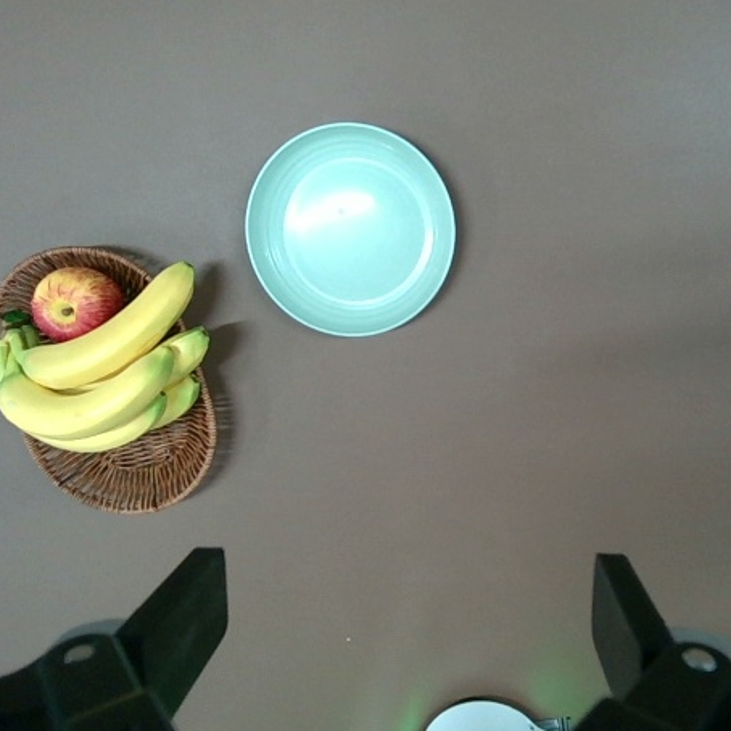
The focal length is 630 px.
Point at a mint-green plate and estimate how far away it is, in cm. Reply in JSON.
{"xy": [351, 229], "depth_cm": 60.4}
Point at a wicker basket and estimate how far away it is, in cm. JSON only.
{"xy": [139, 466], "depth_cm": 66.3}
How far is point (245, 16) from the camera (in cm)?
56.9
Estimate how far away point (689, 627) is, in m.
0.69
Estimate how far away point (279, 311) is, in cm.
62.9
